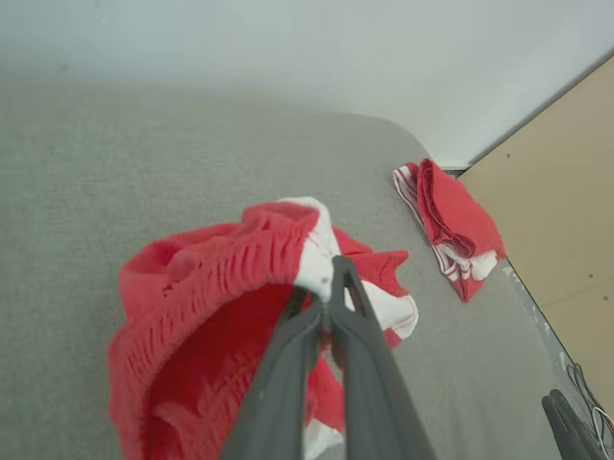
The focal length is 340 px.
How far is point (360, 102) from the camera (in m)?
0.673
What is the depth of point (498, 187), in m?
1.213
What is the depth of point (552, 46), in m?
0.787
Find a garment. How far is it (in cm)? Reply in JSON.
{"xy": [453, 219], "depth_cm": 44.3}
